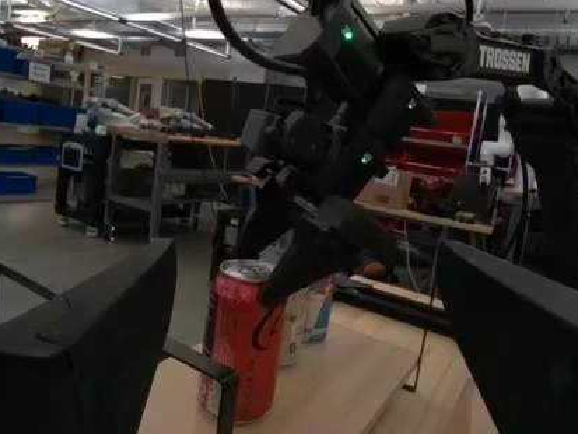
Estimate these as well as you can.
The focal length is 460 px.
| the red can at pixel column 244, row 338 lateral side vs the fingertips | left |
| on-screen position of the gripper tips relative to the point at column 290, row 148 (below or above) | below |
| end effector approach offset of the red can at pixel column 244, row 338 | 20 centimeters |
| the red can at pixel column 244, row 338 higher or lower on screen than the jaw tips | lower |
